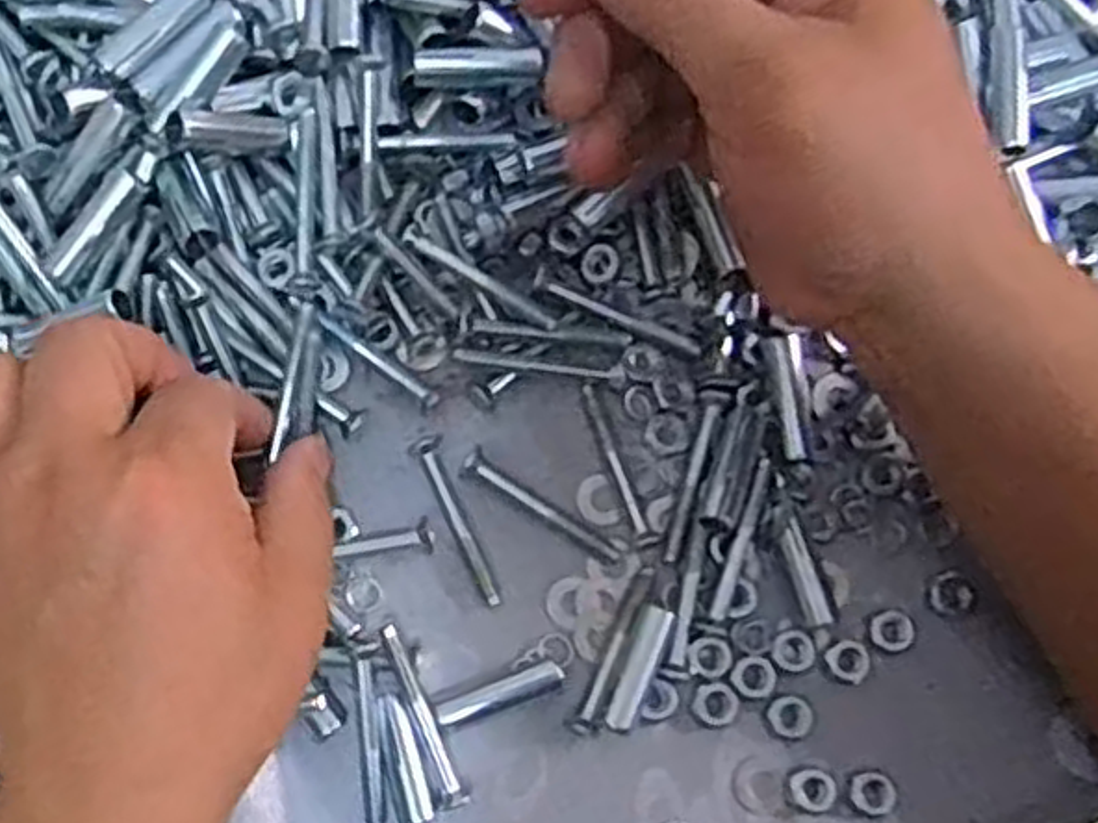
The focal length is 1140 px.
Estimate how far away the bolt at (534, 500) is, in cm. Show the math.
Edge pixels: (467, 459), (620, 561)
Actual size ≈ 5.8 cm
Apparent size = √((620 − 467)² + (561 − 459)²) = 184 px
Depth = focal length × actual size ÷ apparent size = 1140 × 5.8 ÷ 184 = 35.9 cm
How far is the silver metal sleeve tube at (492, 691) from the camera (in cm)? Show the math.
Edge pixels: (436, 720), (564, 669)
Actual size ≈ 4.1 cm
Apparent size = √((564 − 436)² + (720 − 669)²) = 138 px
Depth = focal length × actual size ÷ apparent size = 1140 × 4.1 ÷ 138 = 33.9 cm
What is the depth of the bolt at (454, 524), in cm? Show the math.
Edge pixels: (423, 441), (494, 608)
Actual size ≈ 5.6 cm
Apparent size = √((494 − 423)² + (608 − 441)²) = 181 px
Depth = focal length × actual size ÷ apparent size = 1140 × 5.6 ÷ 181 = 35.3 cm
